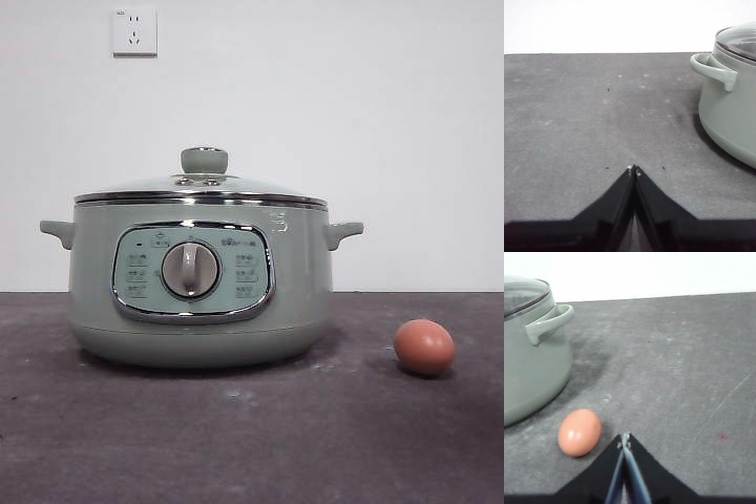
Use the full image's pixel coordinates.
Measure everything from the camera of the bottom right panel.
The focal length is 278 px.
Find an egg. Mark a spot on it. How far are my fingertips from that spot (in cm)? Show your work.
Where the fingertips would meet: pixel (624, 441), depth ≈ 13.4 cm
Egg: pixel (579, 432), depth ≈ 28.4 cm
Ahead = object depth - fingertip depth = 28.4 - 13.4 = 15.0 cm
Right of the fingertips ≈ -4.6 cm
Down from the fingertips ≈ 2.0 cm
Straight-line distance = √(ahead² + right² + down²) = √(15.0² + (-4.6)² + 2.0²) = 15.8 cm
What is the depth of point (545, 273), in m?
0.81
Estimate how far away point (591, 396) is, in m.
0.40
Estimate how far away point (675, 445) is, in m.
0.29
